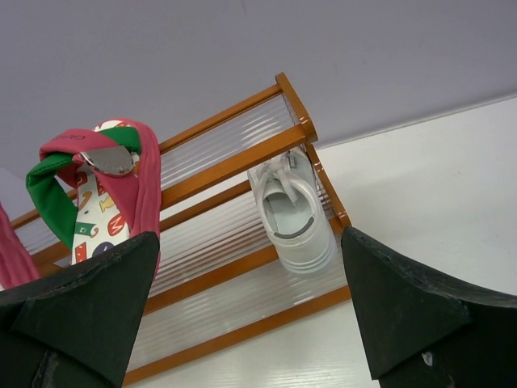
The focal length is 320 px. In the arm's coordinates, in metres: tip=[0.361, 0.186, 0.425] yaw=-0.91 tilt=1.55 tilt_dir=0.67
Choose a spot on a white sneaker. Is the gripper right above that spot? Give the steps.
White sneaker: at (299, 229)
Going straight down, the gripper lands at: (371, 377)
Error right in the picture ~ -0.018 m
Error up in the picture ~ 0.105 m
Picture right, in the arm's axes = (cos(yaw), sin(yaw)) = (cos(-0.91), sin(-0.91)) = (0.614, -0.790)
Picture up, in the arm's axes = (-sin(yaw), cos(yaw)) = (0.790, 0.614)
Move = error right * picture right + error up * picture up = -0.018 * (0.614, -0.790) + 0.105 * (0.790, 0.614) = (0.072, 0.079) m
New position = tip + move = (0.361, 0.186) + (0.072, 0.079) = (0.433, 0.265) m
Distance to move = sqrt(0.072**2 + 0.079**2) = 0.107 m
Lined up (within 0.02 m)? 0.107 >= 0.02, so no
